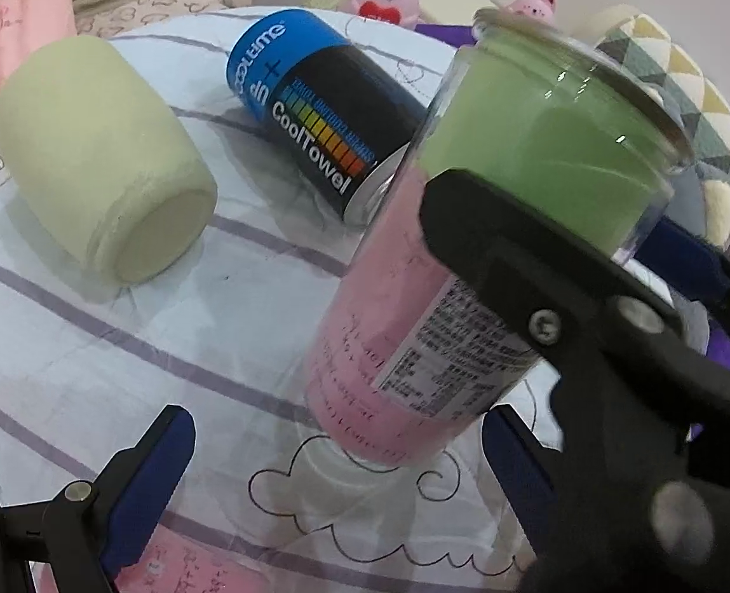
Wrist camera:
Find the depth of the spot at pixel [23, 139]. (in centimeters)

9.7

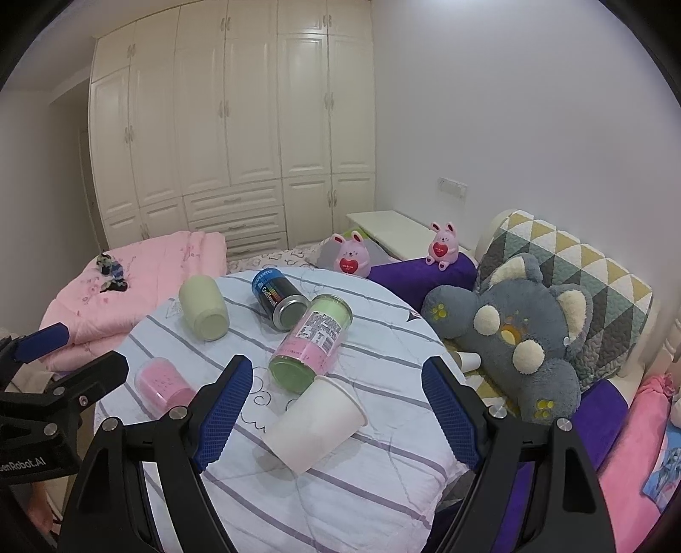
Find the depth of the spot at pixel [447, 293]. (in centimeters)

79.5

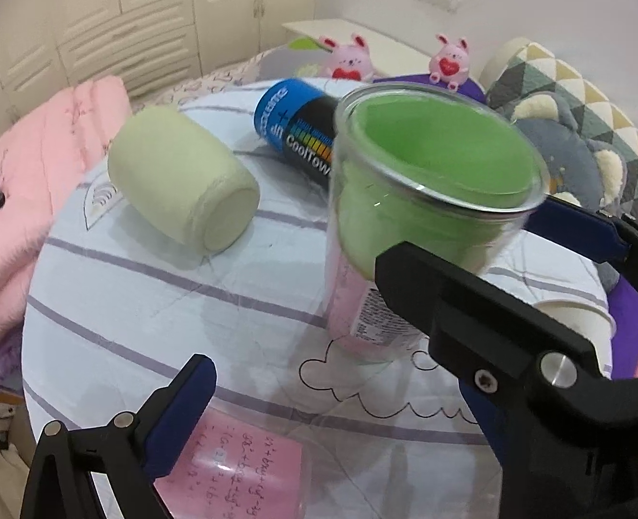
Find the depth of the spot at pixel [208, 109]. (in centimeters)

28.1

